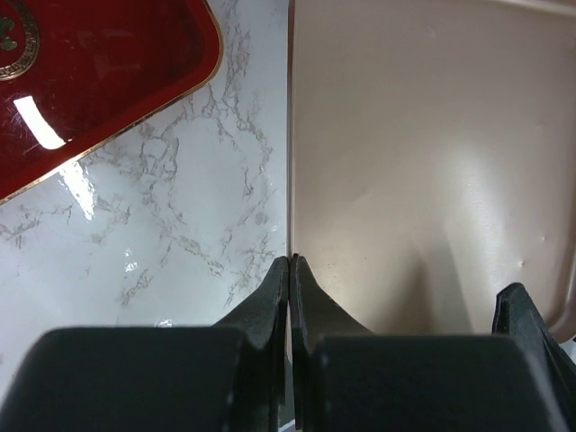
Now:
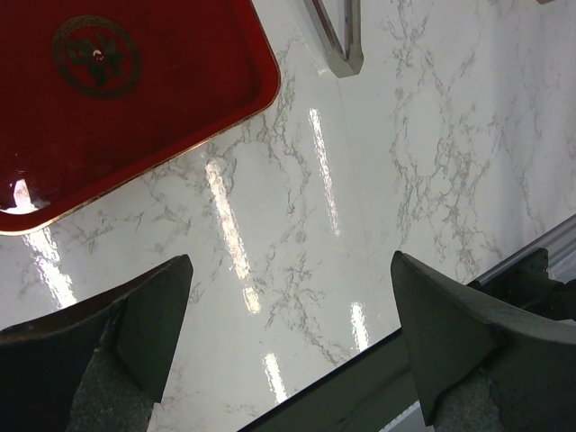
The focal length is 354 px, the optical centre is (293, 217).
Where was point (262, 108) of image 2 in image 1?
[203, 80]
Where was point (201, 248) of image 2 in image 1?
[145, 236]
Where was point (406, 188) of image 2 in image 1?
hidden
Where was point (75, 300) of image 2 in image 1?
[11, 292]
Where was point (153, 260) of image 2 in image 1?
[92, 251]
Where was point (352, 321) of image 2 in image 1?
hidden
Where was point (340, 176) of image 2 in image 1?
hidden
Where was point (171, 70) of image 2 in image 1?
[80, 37]
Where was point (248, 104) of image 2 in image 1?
[187, 75]
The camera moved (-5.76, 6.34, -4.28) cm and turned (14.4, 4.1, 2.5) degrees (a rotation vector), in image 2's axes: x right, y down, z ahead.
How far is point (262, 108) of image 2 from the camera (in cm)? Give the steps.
In image 1: (203, 80)
Lens distortion: small
With the camera's turn undone = (203, 80) rotated by (-14.4, -4.1, -2.5) degrees = (178, 178)
Disparity in x = 178 - 262 = -84 px
Pixels from centre = 178 - 293 = -115 px
Depth = (focal length · move right - pixels from centre · move ahead) / disparity = (354 · (-5.76) - (-115) · (-4.28)) / (-84) = (-2039.04 - 492.2) / (-84) = -2531.24 / (-84) = 30.1 cm
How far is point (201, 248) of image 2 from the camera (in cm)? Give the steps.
In image 1: (145, 236)
Lens distortion: small
With the camera's turn undone = (145, 236) rotated by (-14.4, -4.1, -2.5) degrees = (109, 339)
Disparity in x = 109 - 201 = -92 px
Pixels from centre = 109 - 293 = -184 px
Depth = (focal length · move right - pixels from centre · move ahead) / disparity = (354 · (-5.76) - (-184) · (-4.28)) / (-92) = (-2039.04 - 787.52) / (-92) = -2826.56 / (-92) = 30.7 cm
